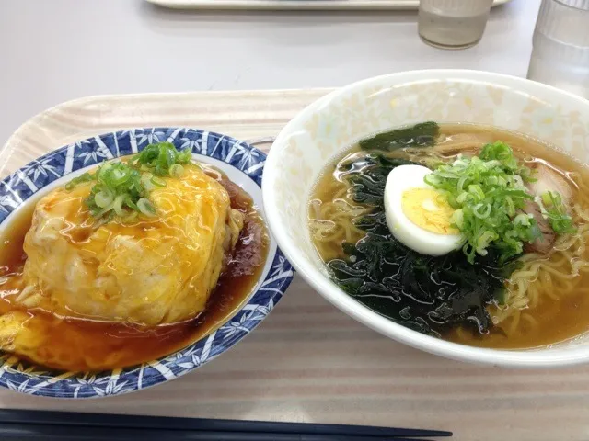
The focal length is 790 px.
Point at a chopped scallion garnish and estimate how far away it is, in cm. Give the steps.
Position in the image: (132, 182)
Opposite edges: (87, 206), (190, 151)
Apparent span = sqrt((190 - 87)**2 + (206 - 151)**2) = 117 px
Physical span ~ 6.3 cm
Depth = focal length * physical span / apparent span = 790 * 6.3 / 117 = 42.5 cm
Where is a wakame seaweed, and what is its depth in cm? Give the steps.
Position in the image: (412, 270)
Opposite edges: (340, 169), (484, 333)
Apparent span = sqrt((484 - 340)**2 + (333 - 169)**2) = 218 px
Physical span ~ 11.6 cm
Depth = focal length * physical span / apparent span = 790 * 11.6 / 218 = 42.0 cm
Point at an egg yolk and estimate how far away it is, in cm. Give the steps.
Position in the image: (428, 210)
Opposite edges: (404, 192), (457, 232)
Apparent span = sqrt((457 - 404)**2 + (232 - 192)**2) = 66 px
Physical span ~ 3.7 cm
Depth = focal length * physical span / apparent span = 790 * 3.7 / 66 = 44.3 cm
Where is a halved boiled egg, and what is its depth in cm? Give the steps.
Position in the image: (419, 212)
Opposite edges: (393, 169), (444, 254)
Apparent span = sqrt((444 - 393)**2 + (254 - 169)**2) = 99 px
Physical span ~ 5.4 cm
Depth = focal length * physical span / apparent span = 790 * 5.4 / 99 = 43.1 cm
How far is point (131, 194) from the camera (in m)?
0.426
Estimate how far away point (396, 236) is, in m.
0.439
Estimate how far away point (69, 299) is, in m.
0.430
